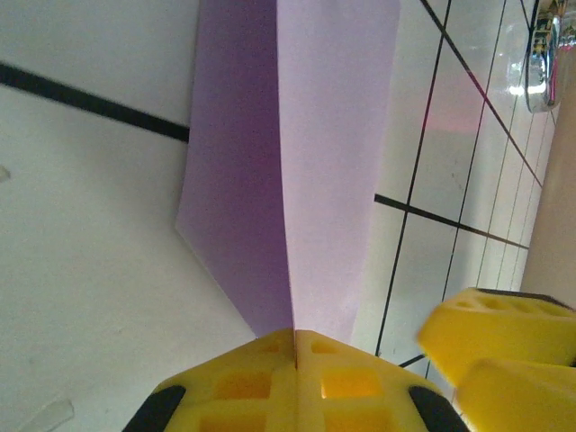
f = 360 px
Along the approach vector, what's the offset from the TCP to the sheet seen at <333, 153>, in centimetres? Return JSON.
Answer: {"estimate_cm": 7}
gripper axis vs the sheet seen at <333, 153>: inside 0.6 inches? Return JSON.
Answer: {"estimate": false}
